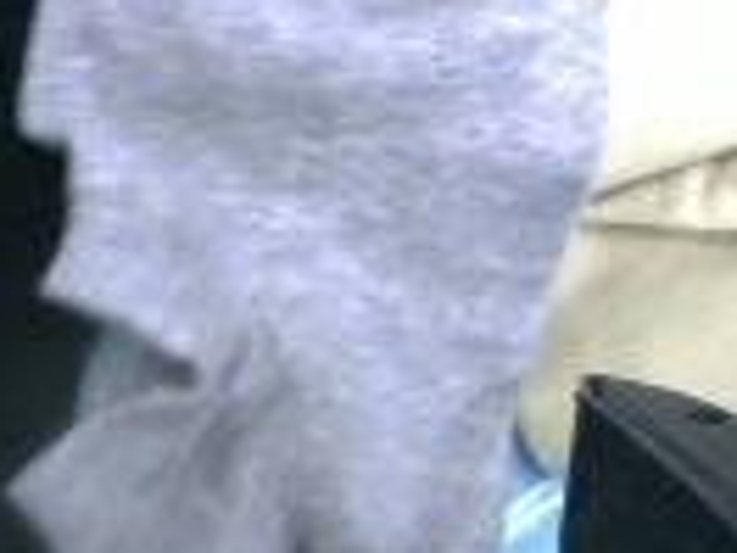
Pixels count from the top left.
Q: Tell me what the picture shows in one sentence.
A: A blurry close-up shows a piece of heathered grey fabric hanging with folds near the bottom, with cream material behind it and a black gripper part at the lower right.
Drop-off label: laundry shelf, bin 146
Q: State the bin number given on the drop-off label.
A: Bin 146
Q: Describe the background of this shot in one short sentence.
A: The background is mostly hidden, with cream material on the right, a very dark area on the left and bits of blue near the bottom.
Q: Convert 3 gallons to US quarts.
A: 12 quarts
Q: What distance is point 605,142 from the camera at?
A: Approximately 7.6 inches.
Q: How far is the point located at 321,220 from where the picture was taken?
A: Approximately 7.2 inches.
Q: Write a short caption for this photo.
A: Grey fabric seen up close
